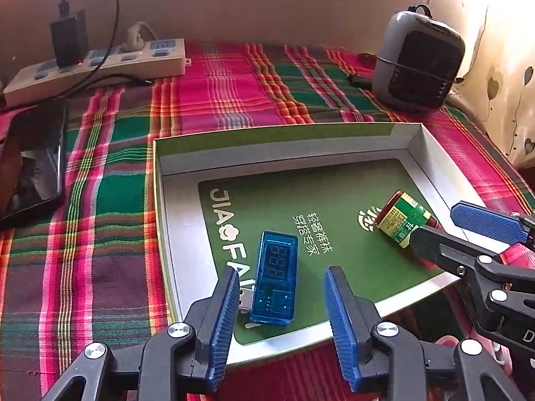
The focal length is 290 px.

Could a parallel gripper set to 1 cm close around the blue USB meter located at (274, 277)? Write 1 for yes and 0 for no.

0

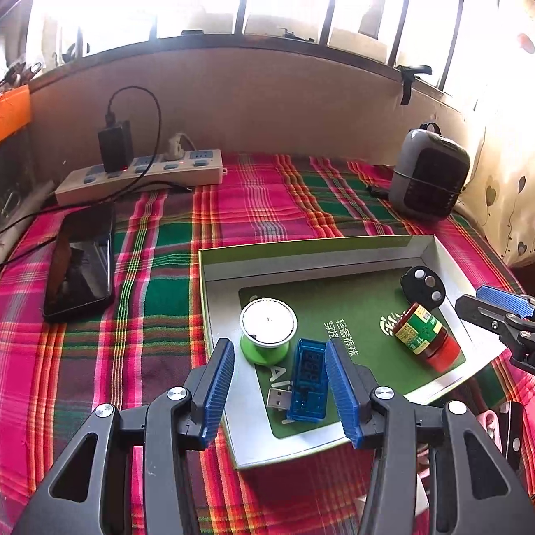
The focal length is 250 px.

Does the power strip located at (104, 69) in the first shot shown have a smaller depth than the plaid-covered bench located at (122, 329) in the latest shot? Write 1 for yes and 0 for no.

0

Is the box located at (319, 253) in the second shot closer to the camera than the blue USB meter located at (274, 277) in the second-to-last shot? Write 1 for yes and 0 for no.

0

